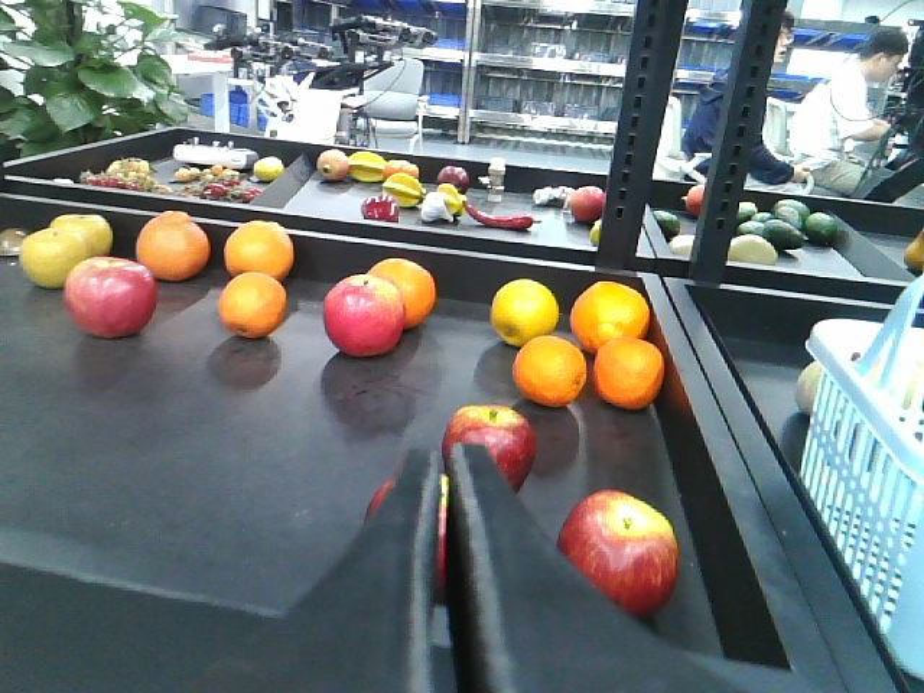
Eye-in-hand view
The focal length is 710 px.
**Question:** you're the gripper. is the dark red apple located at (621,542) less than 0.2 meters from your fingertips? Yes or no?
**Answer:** no

